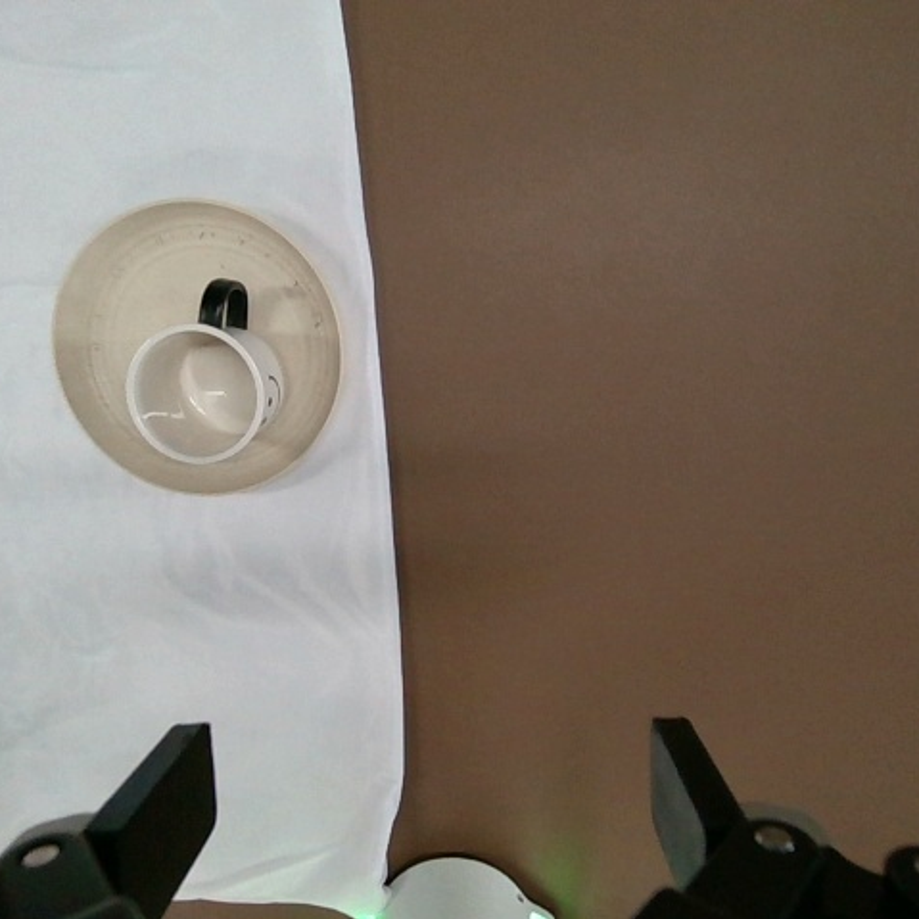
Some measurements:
Would the mug need to be nudged right or left to be horizontally centred in the image? right
What camera-frame translation would place the mug at (204,392) exactly where the plate at (116,309) is (left/right, up/down, forward/back)? Measure in meters. 0.066 m to the left, 0.064 m up, 0.012 m back
Based on the photo, is the plate at (116,309) narrow enough to grip with fingers that open to 0.5 m? Write 1 for yes and 0 for no. 1
